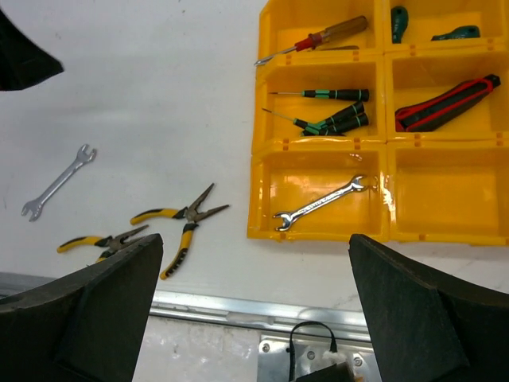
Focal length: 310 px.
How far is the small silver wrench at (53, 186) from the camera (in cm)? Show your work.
Physical size ≈ 13.9 cm
Endpoints: (31, 211), (86, 153)
Size in pixels = sqrt((86 - 31)^2 + (211 - 153)^2) = 80 px
Depth = focal length * physical size / size in pixels = 310 * 13.9 / 80 = 53.9 cm
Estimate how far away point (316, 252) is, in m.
0.44
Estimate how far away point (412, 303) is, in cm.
8.9
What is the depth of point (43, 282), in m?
0.52
